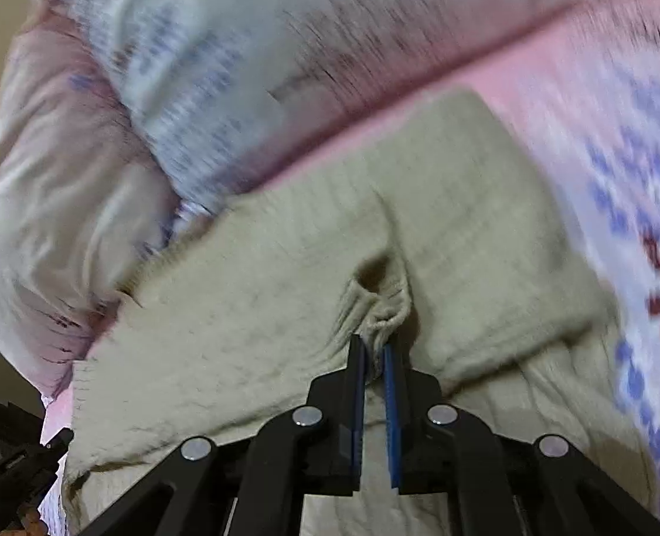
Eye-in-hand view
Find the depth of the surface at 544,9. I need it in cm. 17.9 centimeters.
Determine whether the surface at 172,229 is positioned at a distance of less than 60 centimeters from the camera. Yes.
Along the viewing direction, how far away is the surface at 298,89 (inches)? 8.9 inches.
